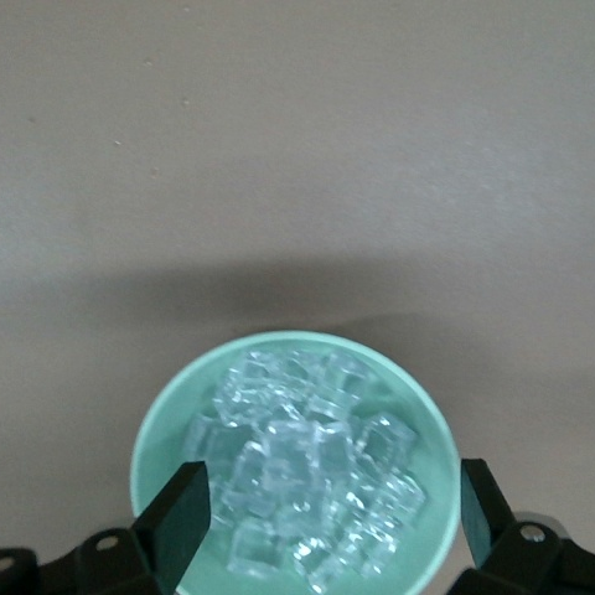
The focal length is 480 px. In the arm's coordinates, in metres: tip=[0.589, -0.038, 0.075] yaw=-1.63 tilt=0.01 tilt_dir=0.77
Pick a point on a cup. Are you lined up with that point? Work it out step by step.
Cup: pixel (291, 465)
Going straight down, the gripper lands at: (343, 413)
Gap right in the picture ≈ -0.025 m
Gap up in the picture ≈ -0.024 m
Picture right, in the arm's axes = (cos(yaw), sin(yaw)) = (cos(-1.63), sin(-1.63)) = (-0.059, -0.998)
Picture up, in the arm's axes = (-sin(yaw), cos(yaw)) = (0.998, -0.059)
Move = gap right · picture right + gap up · picture up = -0.025 · (-0.059, -0.998) + (-0.024) · (0.998, -0.059) = (-0.022, 0.026) m
Goal = tip + move = (0.589, -0.038) + (-0.022, 0.026) = (0.567, -0.012) m
Length of the move = √((-0.022)² + 0.026²) = 0.034 m
Lined up (within 0.02 m)? 0.034 ≥ 0.02, so no
